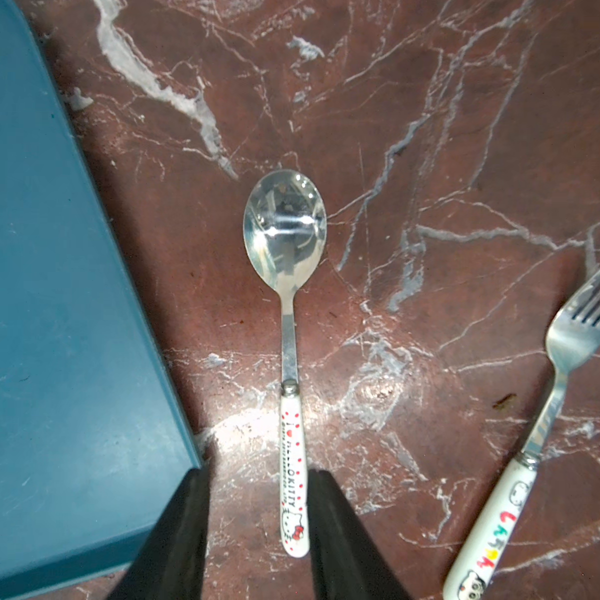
Prompt: With respect to the gripper, is the spoon at (284, 224) located on the left or on the right? Tell me briefly.
Response: Should be right.

Prompt: In the direction the gripper is pointing, how far off is the spoon at (284, 224)? Tell me briefly.
Response: Approx. 2.8in.

Prompt: Please report the up or down distance, in the wrist camera image, between the gripper's pointing line and the spoon at (284, 224). Tell me briefly.
Response: Moving 2.0in up aligns it.

